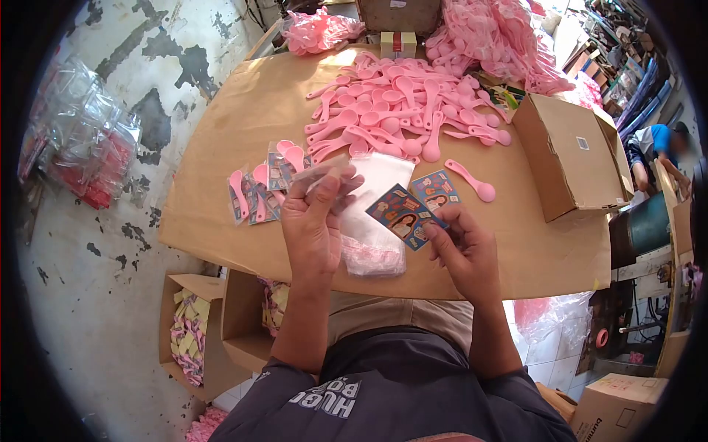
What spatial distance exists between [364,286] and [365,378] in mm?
158

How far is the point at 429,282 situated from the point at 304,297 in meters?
0.198

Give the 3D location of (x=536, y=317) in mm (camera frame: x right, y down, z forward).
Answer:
(489, 287, 448)

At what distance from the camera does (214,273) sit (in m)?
1.306

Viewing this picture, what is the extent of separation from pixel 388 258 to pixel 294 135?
0.317 m

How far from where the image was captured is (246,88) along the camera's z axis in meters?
0.544

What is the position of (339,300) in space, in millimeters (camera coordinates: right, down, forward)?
(-59, 216, 543)

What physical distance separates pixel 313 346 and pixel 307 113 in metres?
0.469

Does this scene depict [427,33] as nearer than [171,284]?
Yes

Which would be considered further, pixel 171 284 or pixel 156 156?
pixel 171 284

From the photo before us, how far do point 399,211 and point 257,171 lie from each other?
0.295 metres

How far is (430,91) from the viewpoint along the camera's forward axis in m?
0.389

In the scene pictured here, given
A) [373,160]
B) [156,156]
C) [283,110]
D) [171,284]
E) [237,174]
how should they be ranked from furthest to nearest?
[171,284] > [156,156] > [283,110] > [237,174] > [373,160]

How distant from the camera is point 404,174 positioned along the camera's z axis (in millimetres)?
363

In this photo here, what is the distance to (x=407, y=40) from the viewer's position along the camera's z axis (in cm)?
45.2

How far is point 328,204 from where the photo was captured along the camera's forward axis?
10.08 inches

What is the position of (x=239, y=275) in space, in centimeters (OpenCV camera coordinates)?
(-44.7, 22.0, 72.0)

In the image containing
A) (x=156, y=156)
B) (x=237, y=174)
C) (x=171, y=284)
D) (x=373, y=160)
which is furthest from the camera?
(x=171, y=284)

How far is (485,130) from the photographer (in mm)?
398

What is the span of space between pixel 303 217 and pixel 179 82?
3.949 feet

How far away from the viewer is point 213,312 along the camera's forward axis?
29.28 inches

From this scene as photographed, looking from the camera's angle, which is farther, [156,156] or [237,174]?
[156,156]

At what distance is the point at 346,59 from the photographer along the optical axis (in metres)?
0.529
